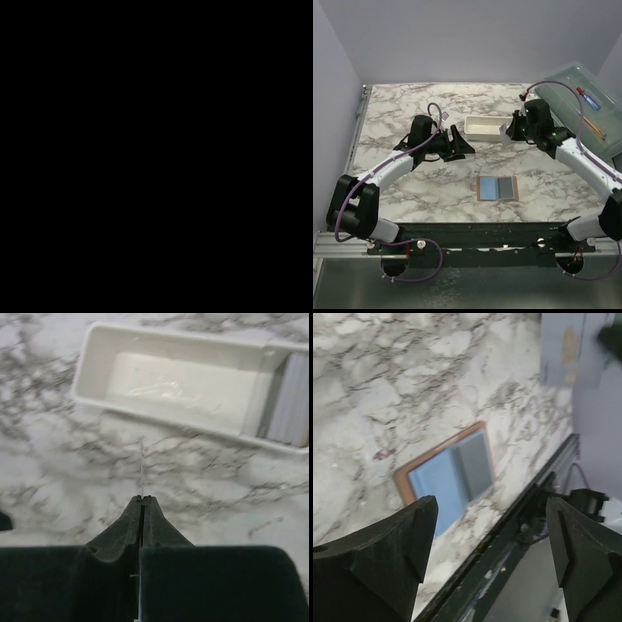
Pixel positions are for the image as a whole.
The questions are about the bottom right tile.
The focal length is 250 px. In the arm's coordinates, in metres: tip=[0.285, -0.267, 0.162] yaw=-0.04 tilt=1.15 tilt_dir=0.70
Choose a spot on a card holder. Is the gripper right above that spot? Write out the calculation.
Card holder: at (452, 474)
Where the gripper would land: (354, 473)
Offset right in the picture ≈ 0.115 m
Offset up in the picture ≈ -0.021 m
Picture right, in the arm's axes = (cos(yaw), sin(yaw)) = (cos(-0.04), sin(-0.04)) = (0.999, -0.040)
Picture up, in the arm's axes = (-sin(yaw), cos(yaw)) = (0.040, 0.999)
Move = offset right × picture right + offset up × picture up = 0.115 × (0.999, -0.040) + (-0.021) × (0.040, 0.999) = (0.114, -0.026) m
New position = tip + move = (0.285, -0.267) + (0.114, -0.026) = (0.399, -0.293) m
Length of the move = √(0.114² + (-0.026)²) = 0.117 m
Lined up (within 0.02 m)? 0.117 ≥ 0.02, so no
